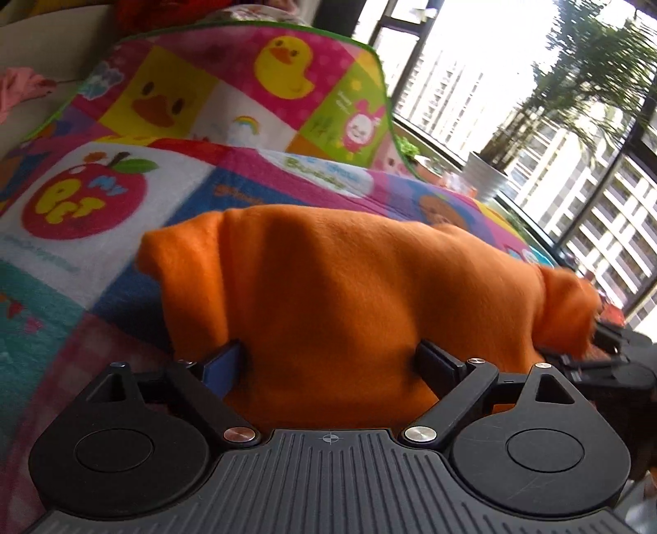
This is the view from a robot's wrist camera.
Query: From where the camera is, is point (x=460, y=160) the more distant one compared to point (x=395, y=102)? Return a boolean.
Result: false
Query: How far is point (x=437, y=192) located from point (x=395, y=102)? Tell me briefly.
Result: Between point (x=437, y=192) and point (x=395, y=102), the distance is 2657 millimeters.
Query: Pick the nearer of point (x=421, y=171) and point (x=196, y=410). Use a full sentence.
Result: In this photo, of point (x=421, y=171) and point (x=196, y=410), the one closer to the camera is point (x=196, y=410).
